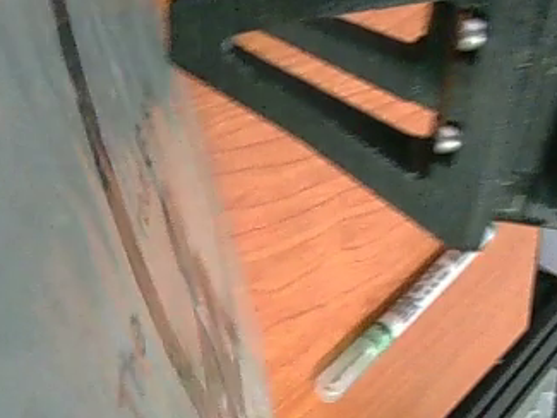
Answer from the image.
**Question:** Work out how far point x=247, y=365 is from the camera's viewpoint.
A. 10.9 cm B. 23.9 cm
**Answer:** B

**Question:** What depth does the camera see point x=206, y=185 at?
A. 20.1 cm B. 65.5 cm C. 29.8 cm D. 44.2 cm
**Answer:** A

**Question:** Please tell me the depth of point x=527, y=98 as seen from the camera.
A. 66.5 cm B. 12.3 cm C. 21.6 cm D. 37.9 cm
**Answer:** B

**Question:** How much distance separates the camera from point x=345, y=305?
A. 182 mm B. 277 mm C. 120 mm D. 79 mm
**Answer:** B

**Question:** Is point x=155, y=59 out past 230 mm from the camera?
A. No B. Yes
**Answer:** A

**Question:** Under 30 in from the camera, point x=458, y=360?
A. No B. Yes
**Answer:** B

